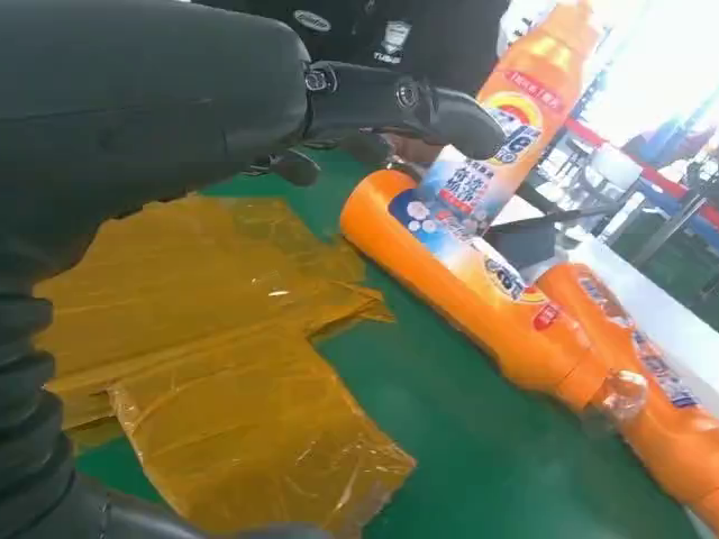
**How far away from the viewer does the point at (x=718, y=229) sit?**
The camera is 1591 millimeters from the point at (x=718, y=229).

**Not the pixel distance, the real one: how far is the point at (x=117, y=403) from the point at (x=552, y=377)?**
Just about 298 millimeters.

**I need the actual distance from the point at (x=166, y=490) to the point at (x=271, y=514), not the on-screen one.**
About 47 millimeters apart.

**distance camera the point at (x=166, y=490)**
Depth: 210 millimeters.

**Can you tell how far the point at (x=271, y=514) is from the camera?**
It's about 222 millimeters away.

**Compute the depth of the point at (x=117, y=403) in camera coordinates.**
Close to 231 millimeters.

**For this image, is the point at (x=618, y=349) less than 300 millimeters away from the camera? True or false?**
false

